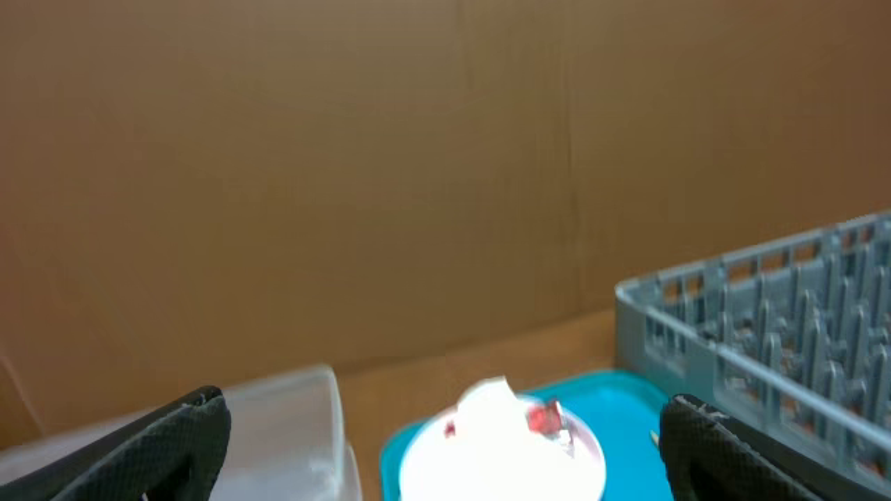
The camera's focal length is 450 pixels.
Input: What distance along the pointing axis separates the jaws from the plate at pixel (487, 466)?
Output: 21.3 cm
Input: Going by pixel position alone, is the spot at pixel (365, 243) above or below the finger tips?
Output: above
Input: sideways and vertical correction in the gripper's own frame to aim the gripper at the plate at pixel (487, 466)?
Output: right by 3.8 cm, then down by 28.5 cm
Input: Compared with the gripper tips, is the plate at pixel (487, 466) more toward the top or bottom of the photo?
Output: bottom
